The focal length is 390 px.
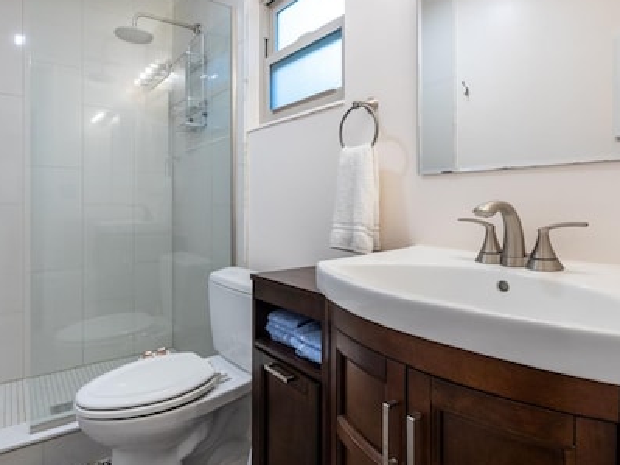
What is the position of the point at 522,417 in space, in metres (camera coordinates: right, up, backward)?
(0.25, -0.22, -0.52)

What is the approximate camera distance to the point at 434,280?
2.94 feet

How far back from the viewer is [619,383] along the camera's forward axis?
45cm

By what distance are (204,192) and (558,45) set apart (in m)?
1.55

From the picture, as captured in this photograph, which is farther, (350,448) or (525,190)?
(525,190)

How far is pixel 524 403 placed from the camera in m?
0.52

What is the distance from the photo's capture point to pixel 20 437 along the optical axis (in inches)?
55.3

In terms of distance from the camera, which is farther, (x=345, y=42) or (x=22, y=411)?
(x=22, y=411)

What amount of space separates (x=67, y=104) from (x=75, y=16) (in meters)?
0.42

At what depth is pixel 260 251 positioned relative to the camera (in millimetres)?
1693

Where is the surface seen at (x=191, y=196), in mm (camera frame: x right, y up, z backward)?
(-653, 199, -2023)

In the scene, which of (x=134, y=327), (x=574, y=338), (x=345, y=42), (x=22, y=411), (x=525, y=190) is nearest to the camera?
(x=574, y=338)

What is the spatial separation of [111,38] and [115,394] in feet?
5.47

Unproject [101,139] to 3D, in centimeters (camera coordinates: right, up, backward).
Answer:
(-109, 49, -186)

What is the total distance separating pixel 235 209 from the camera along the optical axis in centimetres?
184

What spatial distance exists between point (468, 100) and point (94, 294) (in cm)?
188

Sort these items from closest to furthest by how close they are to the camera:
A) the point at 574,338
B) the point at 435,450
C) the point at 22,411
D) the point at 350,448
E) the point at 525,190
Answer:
the point at 574,338
the point at 435,450
the point at 350,448
the point at 525,190
the point at 22,411

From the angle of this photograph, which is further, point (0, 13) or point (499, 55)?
point (0, 13)

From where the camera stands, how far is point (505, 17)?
964 mm

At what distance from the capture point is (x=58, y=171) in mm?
1740

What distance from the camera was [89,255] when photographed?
1884 mm

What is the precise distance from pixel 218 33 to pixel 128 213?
1.07 meters

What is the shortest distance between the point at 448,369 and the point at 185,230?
1731 mm
